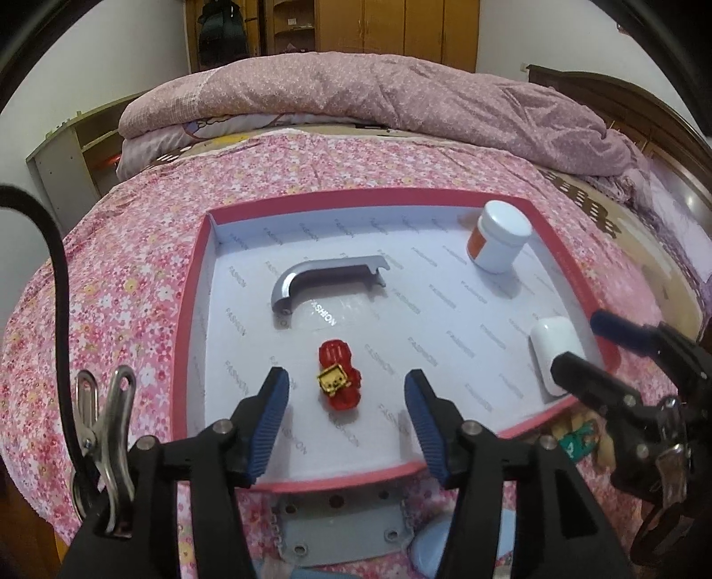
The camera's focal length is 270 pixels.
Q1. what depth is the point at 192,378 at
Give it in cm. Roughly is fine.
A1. 13 cm

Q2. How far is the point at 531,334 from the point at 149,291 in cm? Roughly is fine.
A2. 28 cm

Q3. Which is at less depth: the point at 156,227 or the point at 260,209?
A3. the point at 260,209

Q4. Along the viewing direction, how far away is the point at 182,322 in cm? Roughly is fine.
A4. 13 cm

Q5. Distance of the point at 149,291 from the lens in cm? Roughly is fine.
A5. 16 cm

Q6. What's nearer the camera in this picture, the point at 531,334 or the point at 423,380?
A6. the point at 423,380

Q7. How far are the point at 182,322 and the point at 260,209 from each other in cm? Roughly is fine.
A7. 10 cm

